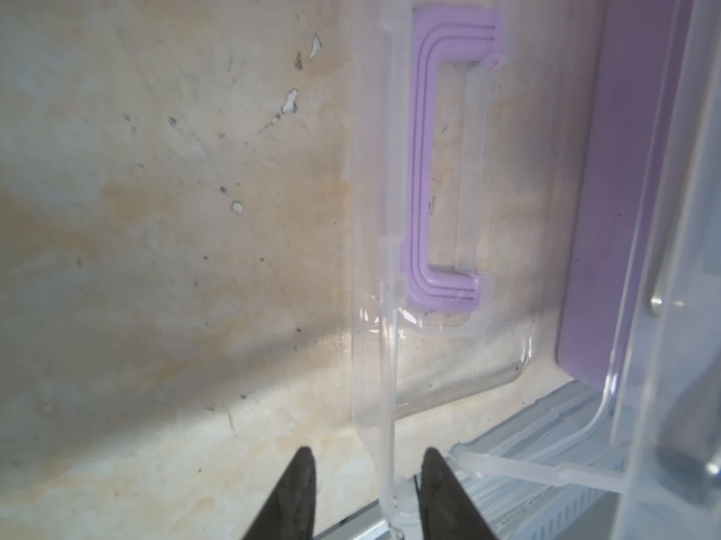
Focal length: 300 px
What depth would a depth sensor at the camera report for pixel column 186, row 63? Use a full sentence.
In this image, the depth of pixel column 186, row 63 is roughly 98 millimetres.
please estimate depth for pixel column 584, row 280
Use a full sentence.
In this image, the depth of pixel column 584, row 280 is roughly 199 millimetres.
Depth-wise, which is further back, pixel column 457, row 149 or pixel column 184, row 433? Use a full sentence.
In terms of distance to the camera, between pixel column 457, row 149 and pixel column 184, row 433 the larger belongs to pixel column 457, row 149.
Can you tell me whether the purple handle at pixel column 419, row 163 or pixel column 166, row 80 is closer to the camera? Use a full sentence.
For the purple handle at pixel column 419, row 163 versus pixel column 166, row 80, closer to the camera is pixel column 166, row 80.
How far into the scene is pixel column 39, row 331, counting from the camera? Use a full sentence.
Relative to the camera, pixel column 39, row 331 sits at a depth of 91 millimetres.
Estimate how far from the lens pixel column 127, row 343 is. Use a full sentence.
Relative to the camera, pixel column 127, row 343 sits at a depth of 101 millimetres.
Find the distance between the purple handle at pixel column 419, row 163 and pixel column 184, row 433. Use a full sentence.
distance from the purple handle at pixel column 419, row 163 to pixel column 184, row 433 is roughly 143 millimetres
